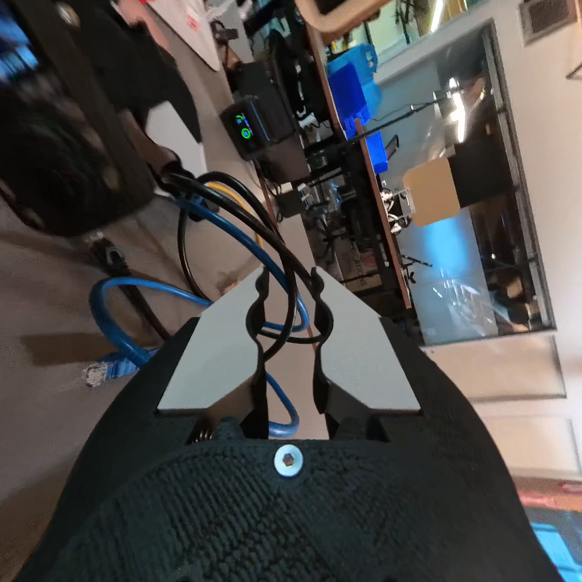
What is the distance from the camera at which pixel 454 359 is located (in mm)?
3645

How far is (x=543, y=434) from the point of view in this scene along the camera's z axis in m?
3.42

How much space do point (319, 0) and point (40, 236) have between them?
1.422ft

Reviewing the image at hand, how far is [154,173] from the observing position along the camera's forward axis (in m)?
0.21

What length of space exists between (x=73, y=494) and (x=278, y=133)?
1.569 ft

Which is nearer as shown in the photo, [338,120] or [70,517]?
[70,517]

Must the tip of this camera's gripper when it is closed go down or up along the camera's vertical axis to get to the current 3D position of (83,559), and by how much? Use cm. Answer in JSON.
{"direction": "down", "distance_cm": 5.6}

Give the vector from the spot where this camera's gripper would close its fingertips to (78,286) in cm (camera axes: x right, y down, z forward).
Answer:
(-13.7, 1.0, 0.4)

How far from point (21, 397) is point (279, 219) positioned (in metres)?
0.42

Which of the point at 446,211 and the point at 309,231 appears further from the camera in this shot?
the point at 309,231

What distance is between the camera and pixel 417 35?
3017 mm

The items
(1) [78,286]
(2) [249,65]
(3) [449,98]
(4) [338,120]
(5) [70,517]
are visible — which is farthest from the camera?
(4) [338,120]

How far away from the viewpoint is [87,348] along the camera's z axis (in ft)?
0.51

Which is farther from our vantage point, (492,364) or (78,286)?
(492,364)

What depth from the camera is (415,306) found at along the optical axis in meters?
3.71

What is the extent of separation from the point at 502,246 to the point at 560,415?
7.899 ft

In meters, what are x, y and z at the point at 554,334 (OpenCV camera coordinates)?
(3.344, 0.552, 3.098)

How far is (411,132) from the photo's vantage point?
3226mm

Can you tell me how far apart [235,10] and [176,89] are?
0.64m

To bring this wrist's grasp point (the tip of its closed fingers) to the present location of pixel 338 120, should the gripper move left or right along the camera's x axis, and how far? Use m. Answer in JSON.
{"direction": "right", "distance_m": 0.290}

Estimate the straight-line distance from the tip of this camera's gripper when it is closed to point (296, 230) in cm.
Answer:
42.2

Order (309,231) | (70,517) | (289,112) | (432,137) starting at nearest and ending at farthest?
(70,517) < (289,112) < (309,231) < (432,137)

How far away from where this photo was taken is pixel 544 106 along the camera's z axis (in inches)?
105.56

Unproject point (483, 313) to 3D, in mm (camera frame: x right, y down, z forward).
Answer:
(2683, 320, 3412)

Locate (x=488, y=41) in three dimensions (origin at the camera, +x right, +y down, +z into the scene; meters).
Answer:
(2.249, -2.842, 2.777)

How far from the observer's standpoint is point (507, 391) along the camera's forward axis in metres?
3.48

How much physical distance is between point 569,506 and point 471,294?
2.27 meters
